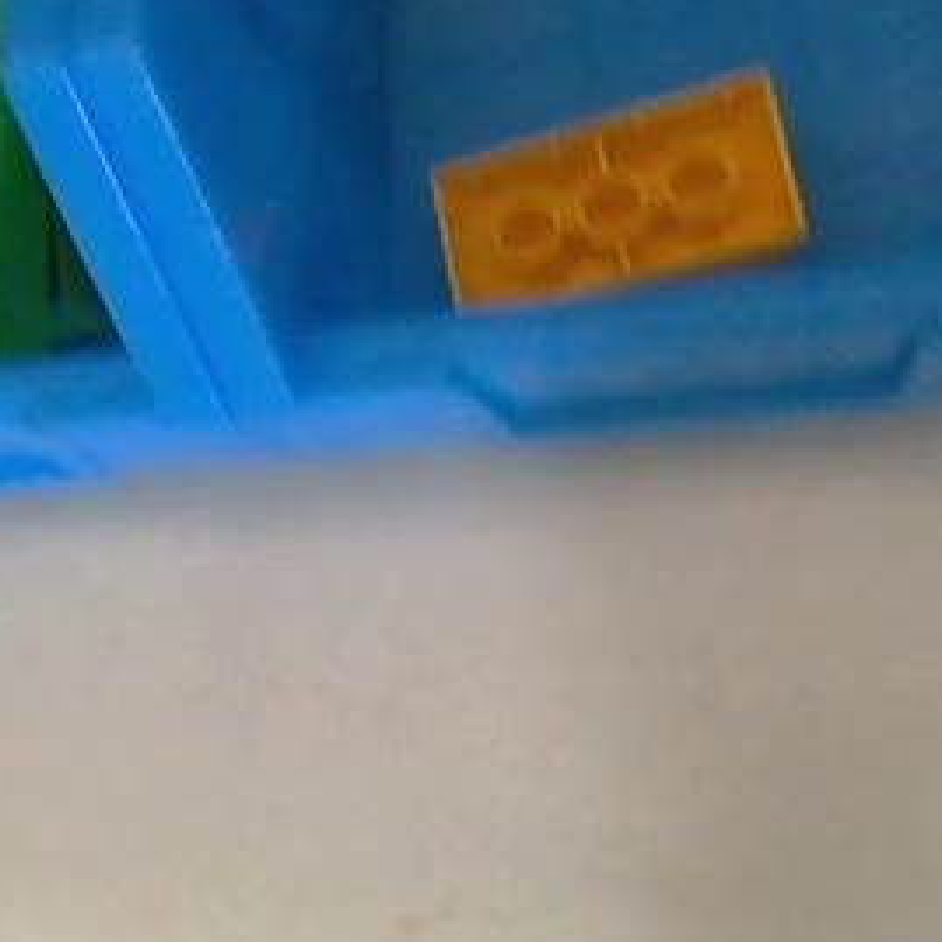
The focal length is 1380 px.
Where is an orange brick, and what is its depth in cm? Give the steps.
Location: (621, 187)
Edges: (443, 250), (788, 158)
Apparent size = sqrt((788 - 443)^2 + (250 - 158)^2) = 357 px
Real size ≈ 6.4 cm
Depth = focal length * real size / apparent size = 1380 * 6.4 / 357 = 24.7 cm
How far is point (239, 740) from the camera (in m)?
0.29
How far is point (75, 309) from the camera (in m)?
0.28
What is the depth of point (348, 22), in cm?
27.4
